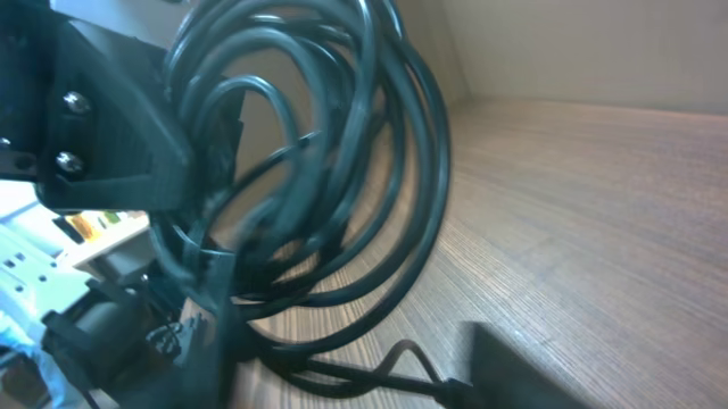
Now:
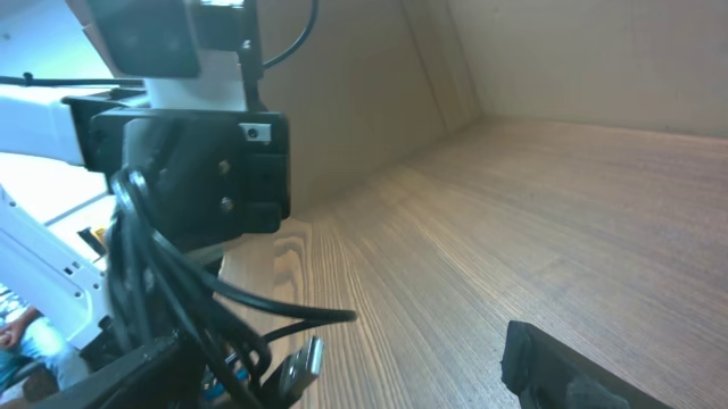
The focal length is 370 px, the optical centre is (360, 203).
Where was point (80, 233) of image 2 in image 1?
[55, 221]
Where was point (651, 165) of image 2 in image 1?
[640, 142]
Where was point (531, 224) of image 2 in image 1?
[519, 203]
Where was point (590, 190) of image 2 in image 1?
[579, 168]
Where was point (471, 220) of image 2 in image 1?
[457, 201]
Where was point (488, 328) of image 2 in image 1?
[475, 310]
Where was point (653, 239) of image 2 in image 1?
[643, 216]
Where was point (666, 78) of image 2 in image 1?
[657, 53]
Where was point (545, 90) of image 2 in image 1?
[533, 68]
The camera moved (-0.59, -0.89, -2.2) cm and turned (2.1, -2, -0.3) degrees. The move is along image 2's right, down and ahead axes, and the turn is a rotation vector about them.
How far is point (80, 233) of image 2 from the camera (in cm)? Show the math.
Match in image 1: (55, 221)
Lens distortion: small
Corrected for the turn = (55, 221) rotated by (-2.1, 2, 0.3) degrees = (75, 232)
Shift in x = 75 - 80 = -5 px, too small to triangulate
Estimated depth: about 201.4 cm
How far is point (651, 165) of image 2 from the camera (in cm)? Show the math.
Match in image 1: (640, 142)
Lens distortion: small
Corrected for the turn = (640, 142) rotated by (-2.1, 2, 0.3) degrees = (660, 156)
Shift in x = 660 - 651 = 9 px, too small to triangulate
Estimated depth: about 48.8 cm
